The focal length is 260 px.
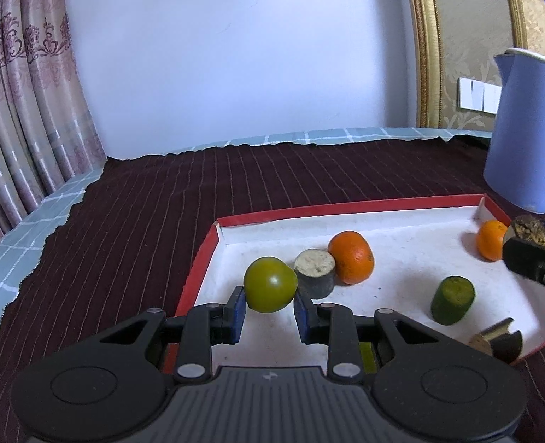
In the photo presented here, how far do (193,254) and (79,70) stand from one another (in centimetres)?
108.8

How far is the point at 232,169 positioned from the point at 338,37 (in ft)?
1.778

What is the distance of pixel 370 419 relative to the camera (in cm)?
4.1

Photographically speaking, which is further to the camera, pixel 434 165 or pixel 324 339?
pixel 434 165

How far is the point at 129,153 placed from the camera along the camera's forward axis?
0.961 metres

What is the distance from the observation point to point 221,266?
0.251 m

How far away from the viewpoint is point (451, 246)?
226mm

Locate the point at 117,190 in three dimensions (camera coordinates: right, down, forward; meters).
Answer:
(-0.307, -0.063, 0.459)

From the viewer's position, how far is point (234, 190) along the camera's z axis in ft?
1.263

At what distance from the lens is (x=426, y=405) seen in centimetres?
4.1

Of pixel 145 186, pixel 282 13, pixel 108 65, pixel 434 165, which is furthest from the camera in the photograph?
pixel 108 65

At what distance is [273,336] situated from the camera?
0.611ft

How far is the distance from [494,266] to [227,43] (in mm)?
845

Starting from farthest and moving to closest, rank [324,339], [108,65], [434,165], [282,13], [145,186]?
[108,65]
[282,13]
[145,186]
[434,165]
[324,339]

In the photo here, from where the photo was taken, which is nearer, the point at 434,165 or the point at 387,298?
the point at 387,298

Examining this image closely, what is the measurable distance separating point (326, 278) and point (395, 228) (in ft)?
0.391

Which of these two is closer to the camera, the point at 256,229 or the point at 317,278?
the point at 317,278

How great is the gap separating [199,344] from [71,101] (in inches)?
48.38

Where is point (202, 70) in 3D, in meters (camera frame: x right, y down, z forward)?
(-0.224, -0.492, 0.736)

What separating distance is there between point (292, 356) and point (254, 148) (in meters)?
0.422

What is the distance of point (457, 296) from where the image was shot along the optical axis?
0.152 metres

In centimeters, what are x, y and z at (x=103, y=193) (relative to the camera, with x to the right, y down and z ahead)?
(-34.8, -5.9, 46.4)

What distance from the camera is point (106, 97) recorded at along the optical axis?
819 mm
